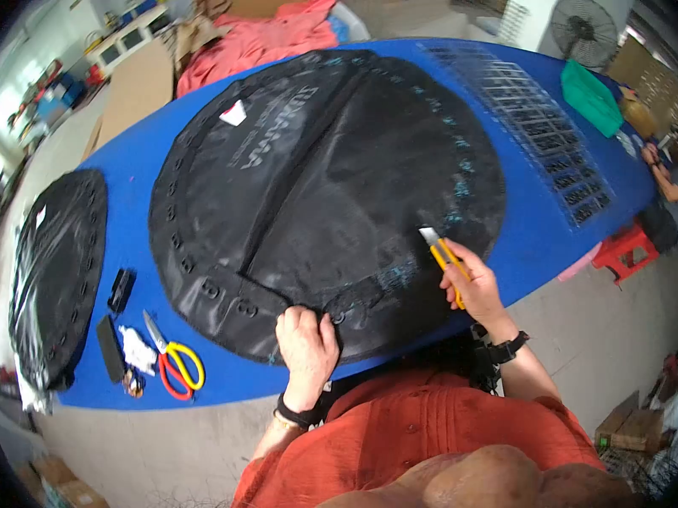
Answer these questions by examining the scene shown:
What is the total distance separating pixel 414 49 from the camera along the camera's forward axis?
694 mm

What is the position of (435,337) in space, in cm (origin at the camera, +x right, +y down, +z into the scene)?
(17.3, 15.2, 42.9)

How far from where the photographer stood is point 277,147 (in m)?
0.549

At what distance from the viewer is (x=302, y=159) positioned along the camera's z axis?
0.548 meters

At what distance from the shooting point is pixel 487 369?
391 millimetres

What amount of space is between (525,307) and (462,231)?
104.0cm

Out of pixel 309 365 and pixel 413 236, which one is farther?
pixel 413 236

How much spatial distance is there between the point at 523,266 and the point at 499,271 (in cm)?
6.6

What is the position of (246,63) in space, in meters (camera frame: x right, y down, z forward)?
(-0.492, -0.994, 1.034)

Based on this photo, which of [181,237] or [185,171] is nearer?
[181,237]

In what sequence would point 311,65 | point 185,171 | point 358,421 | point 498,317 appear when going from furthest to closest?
1. point 311,65
2. point 185,171
3. point 498,317
4. point 358,421

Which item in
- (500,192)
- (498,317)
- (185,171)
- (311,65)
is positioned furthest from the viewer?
(311,65)

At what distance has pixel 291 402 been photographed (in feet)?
1.185

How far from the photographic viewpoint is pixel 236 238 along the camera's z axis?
0.484 metres

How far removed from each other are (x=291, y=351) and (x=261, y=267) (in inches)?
6.64

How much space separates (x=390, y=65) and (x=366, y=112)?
263 millimetres

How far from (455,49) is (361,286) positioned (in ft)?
3.181

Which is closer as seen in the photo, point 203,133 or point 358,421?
point 358,421

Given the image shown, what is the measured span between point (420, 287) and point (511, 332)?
7.28 inches

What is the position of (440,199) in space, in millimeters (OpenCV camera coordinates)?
(209, -112, 501)

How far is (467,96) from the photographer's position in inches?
23.32

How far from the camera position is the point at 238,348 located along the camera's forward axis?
426 mm

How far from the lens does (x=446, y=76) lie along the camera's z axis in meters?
0.625
